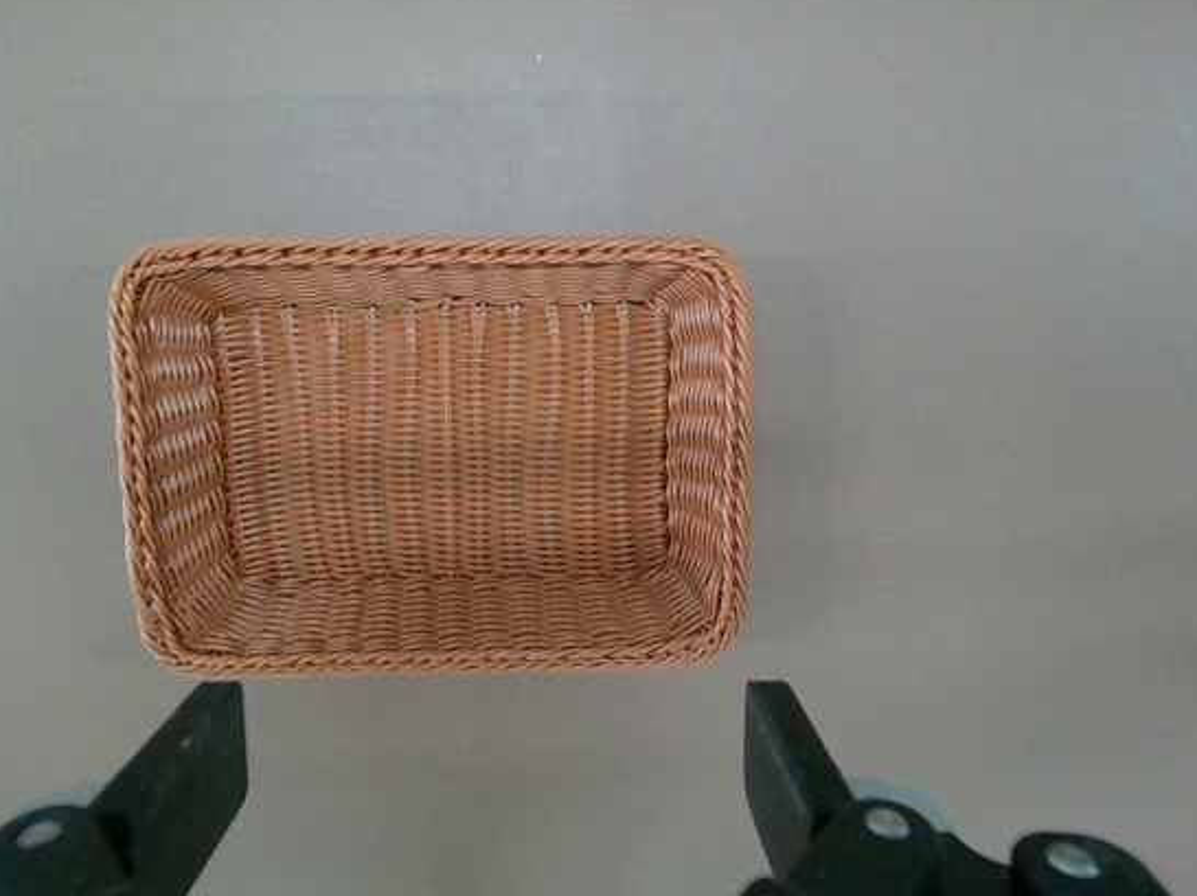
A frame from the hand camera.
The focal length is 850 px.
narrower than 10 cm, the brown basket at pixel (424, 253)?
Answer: No.
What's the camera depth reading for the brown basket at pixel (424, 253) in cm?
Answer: 43.7 cm.
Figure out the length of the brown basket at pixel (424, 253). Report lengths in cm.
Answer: 32.6 cm.
